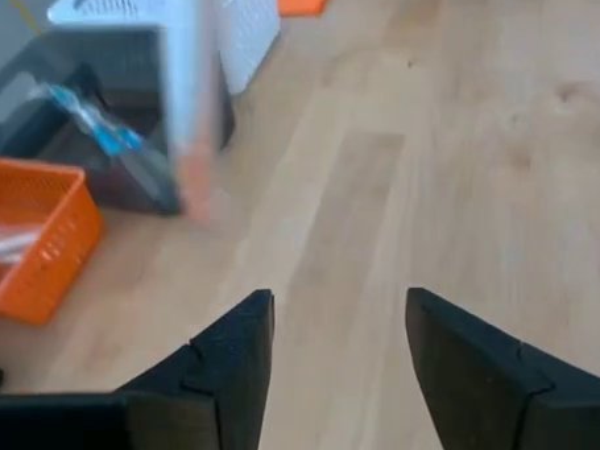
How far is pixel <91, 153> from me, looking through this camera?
Roughly 40.6 centimetres.

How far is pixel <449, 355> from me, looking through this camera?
Roughly 8.1 centimetres.

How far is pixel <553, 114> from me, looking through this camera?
Roughly 32.9 centimetres.

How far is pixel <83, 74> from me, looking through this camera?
Roughly 43.0 centimetres.

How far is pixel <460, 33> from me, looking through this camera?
Roughly 40.8 centimetres.

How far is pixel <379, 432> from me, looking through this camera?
Roughly 22.2 centimetres.

